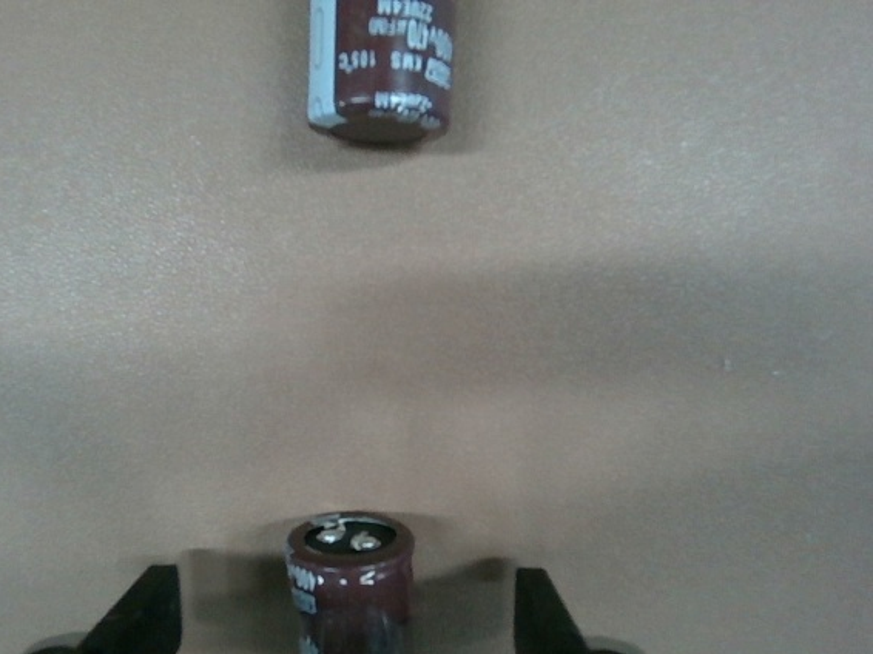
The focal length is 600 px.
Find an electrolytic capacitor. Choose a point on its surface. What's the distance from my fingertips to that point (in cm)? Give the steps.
Where the fingertips would meet: at (346, 602), depth ≈ 16.4 cm
Electrolytic capacitor: at (350, 571), depth ≈ 12.4 cm
Forward = object depth − fingertip depth = 12.4 − 16.4 = -4.0 cm
Right of the fingertips ≈ 0.3 cm
Down from the fingertips ≈ -2.2 cm
Distance = √(forward² + right² + down²) = √((-4.0)² + 0.3² + (-2.2)²) = 4.6 cm
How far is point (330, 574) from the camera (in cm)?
12.4
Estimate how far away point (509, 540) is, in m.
0.152
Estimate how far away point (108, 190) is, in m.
0.141
